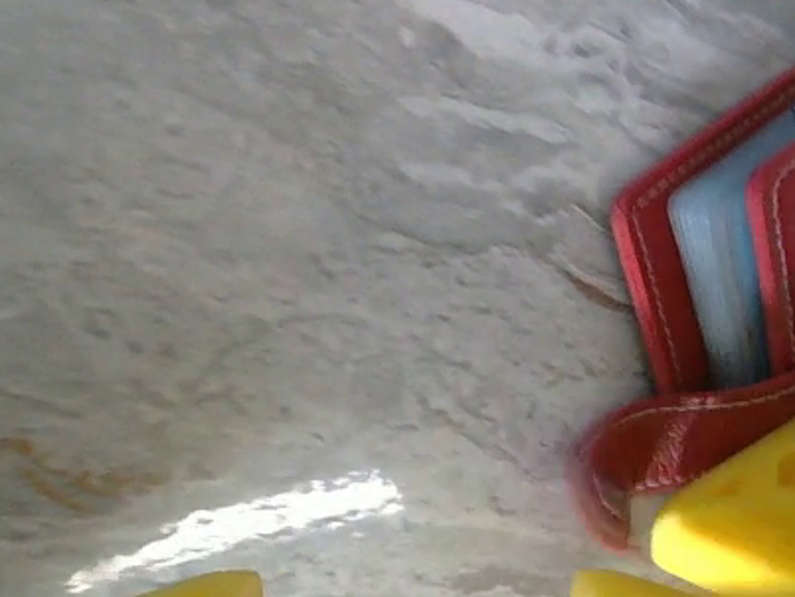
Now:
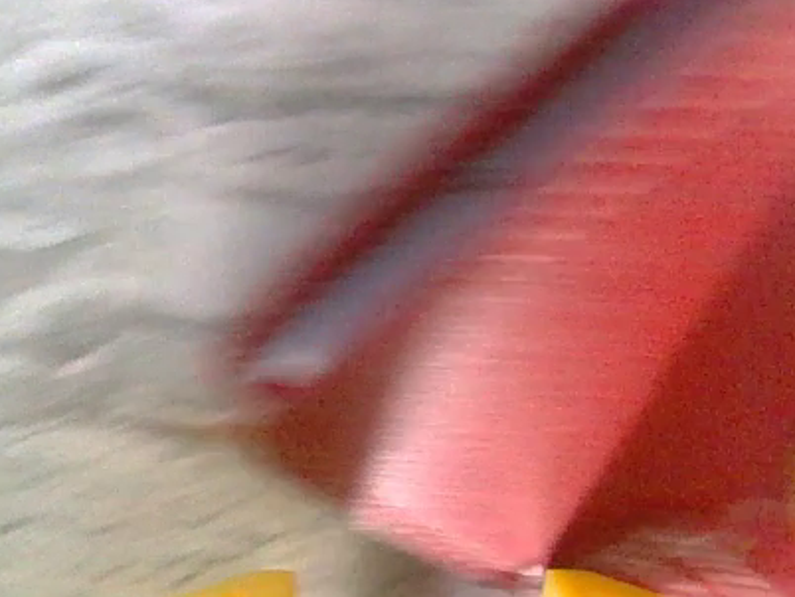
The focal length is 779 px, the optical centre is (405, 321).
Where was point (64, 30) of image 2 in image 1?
[595, 23]
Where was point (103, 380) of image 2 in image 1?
[553, 235]
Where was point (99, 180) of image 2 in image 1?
[586, 113]
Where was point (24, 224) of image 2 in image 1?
[548, 125]
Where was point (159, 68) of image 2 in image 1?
[627, 58]
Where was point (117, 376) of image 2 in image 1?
[560, 235]
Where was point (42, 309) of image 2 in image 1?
[540, 179]
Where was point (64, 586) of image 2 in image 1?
[496, 362]
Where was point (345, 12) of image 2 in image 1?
[713, 56]
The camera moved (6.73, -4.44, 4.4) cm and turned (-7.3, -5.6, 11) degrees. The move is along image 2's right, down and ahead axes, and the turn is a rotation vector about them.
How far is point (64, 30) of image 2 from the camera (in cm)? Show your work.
In image 1: (595, 23)
Lens distortion: small
Corrected for the turn = (595, 23) rotated by (7.3, 5.6, -11) degrees = (616, -149)
Disparity in x = 616 - 64 = 552 px
Pixels from centre = 616 - 405 = 211 px
Depth = (focal length × move right - pixels from centre × move ahead) / disparity = (779 × 6.73 - 211 × 4.4) / 552 = (5242.67 - 928.4) / 552 = 4314.27 / 552 = 7.8 cm
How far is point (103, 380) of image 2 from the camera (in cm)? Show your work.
In image 1: (553, 235)
Lens distortion: small
Corrected for the turn = (553, 235) rotated by (7.3, 5.6, -11) degrees = (608, 94)
Disparity in x = 608 - 103 = 505 px
Pixels from centre = 608 - 405 = 203 px
Depth = (focal length × move right - pixels from centre × move ahead) / disparity = (779 × 6.73 - 203 × 4.4) / 505 = (5242.67 - 893.2) / 505 = 4349.47 / 505 = 8.6 cm
